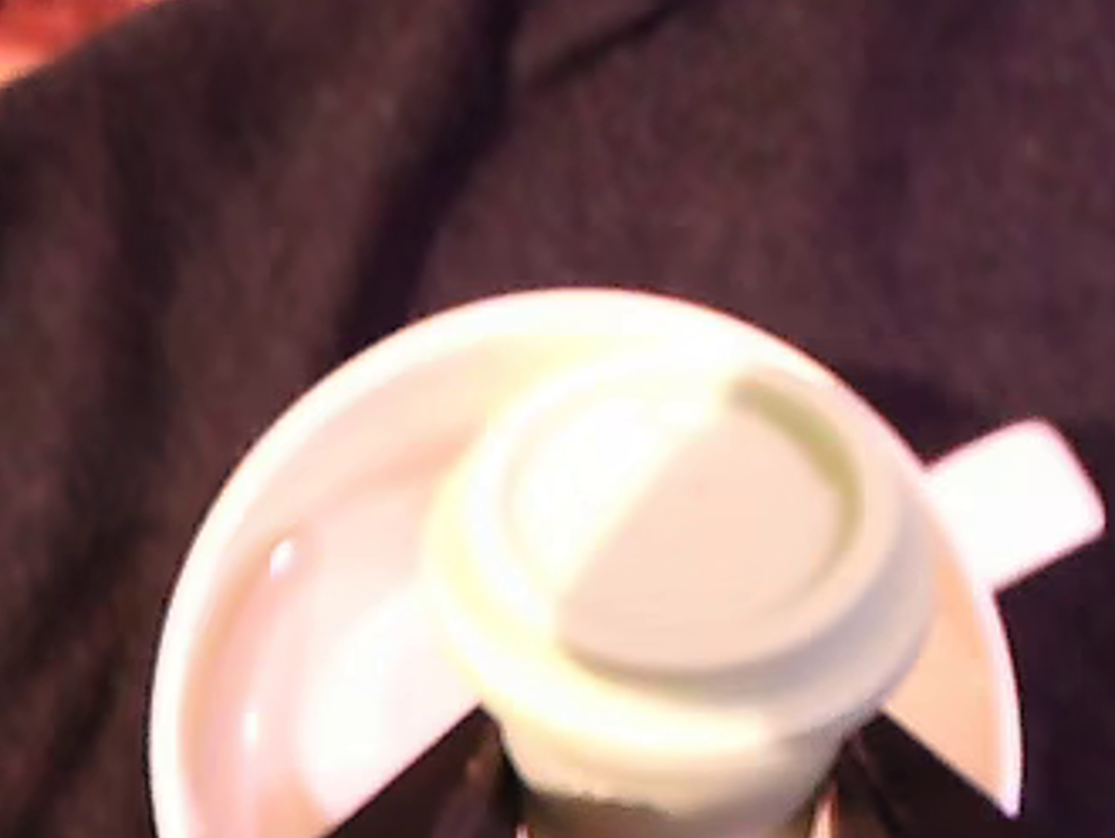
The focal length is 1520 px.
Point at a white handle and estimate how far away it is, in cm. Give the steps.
Location: (1018, 505)
Opposite edges: (982, 440), (1048, 561)
Span in pixels = √((1048 - 982)² + (561 - 440)²) = 138 px
Actual span ≈ 1.5 cm
Depth = focal length · actual span / span in pixels = 1520 · 1.5 / 138 = 16.5 cm
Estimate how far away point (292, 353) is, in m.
0.222
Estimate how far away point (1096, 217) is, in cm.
25.7
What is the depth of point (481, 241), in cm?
24.0
